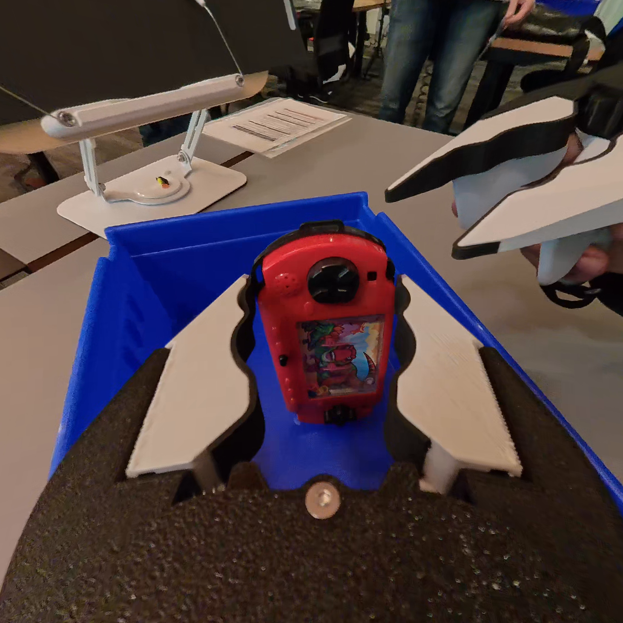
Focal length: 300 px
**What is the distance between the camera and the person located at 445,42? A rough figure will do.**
About 1192 millimetres.

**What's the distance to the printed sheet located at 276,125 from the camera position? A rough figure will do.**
Looks like 648 millimetres.

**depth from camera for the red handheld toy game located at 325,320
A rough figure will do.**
The red handheld toy game located at 325,320 sits about 146 millimetres away.

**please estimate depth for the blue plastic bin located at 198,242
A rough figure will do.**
I'd say 255 millimetres.

